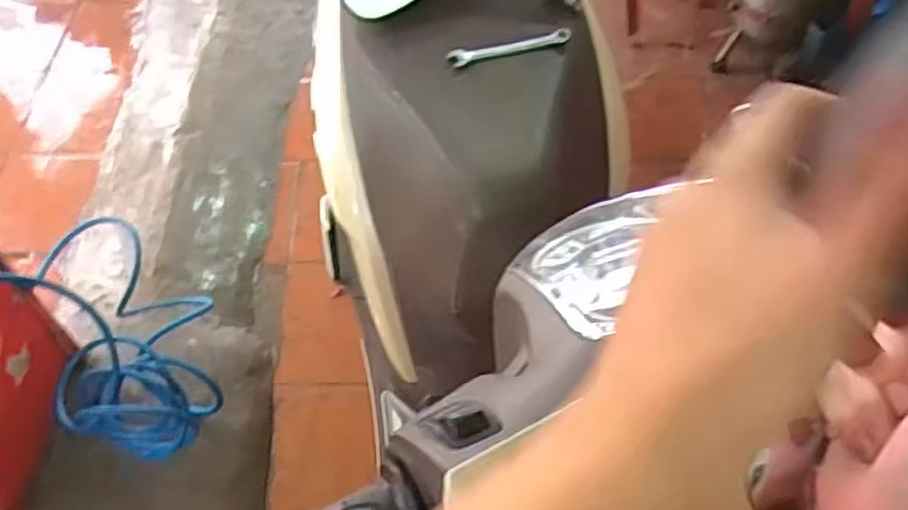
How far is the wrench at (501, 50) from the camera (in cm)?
95.4
